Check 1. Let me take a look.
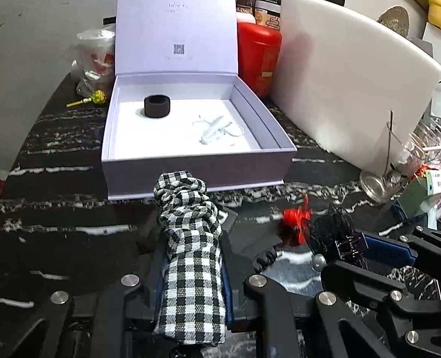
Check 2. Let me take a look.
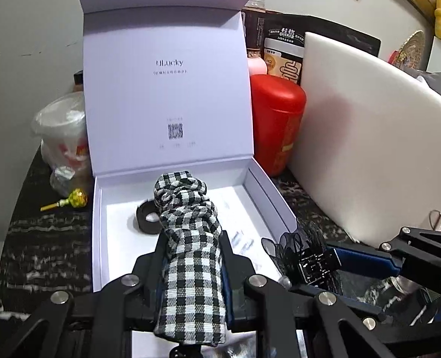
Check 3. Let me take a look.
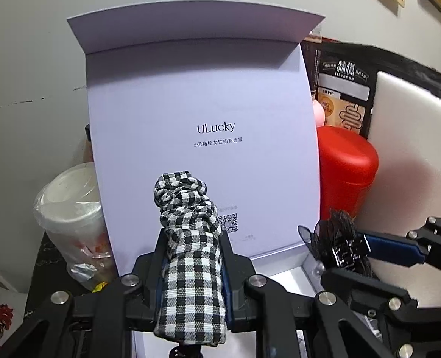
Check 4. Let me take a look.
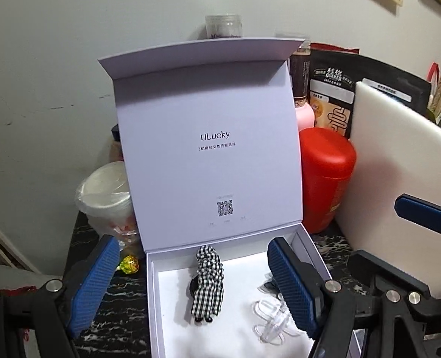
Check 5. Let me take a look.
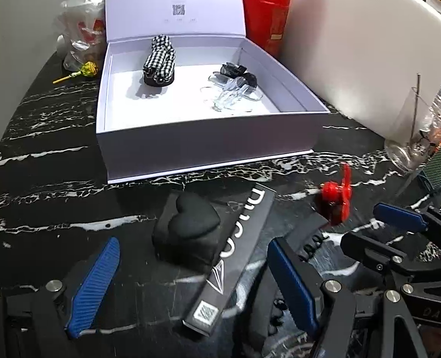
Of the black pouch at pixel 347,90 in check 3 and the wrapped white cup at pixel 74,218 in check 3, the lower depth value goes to the wrapped white cup.
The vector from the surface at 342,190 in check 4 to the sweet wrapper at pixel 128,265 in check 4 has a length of 331 mm.
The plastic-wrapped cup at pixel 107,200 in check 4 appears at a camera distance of 258 mm.
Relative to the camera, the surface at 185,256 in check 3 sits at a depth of 84 mm.
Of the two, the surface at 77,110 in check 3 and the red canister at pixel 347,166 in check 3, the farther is the surface at 77,110 in check 3.
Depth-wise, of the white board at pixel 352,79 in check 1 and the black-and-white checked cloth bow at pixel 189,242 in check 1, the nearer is the black-and-white checked cloth bow.
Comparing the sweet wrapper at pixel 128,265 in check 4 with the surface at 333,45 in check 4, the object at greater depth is the surface at 333,45 in check 4.
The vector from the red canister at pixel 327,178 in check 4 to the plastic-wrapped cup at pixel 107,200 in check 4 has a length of 283 mm.
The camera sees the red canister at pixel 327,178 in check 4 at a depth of 288 mm.
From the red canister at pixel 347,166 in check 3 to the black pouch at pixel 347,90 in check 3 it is 143 mm.
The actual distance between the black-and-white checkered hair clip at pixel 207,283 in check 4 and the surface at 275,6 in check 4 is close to 458 mm.
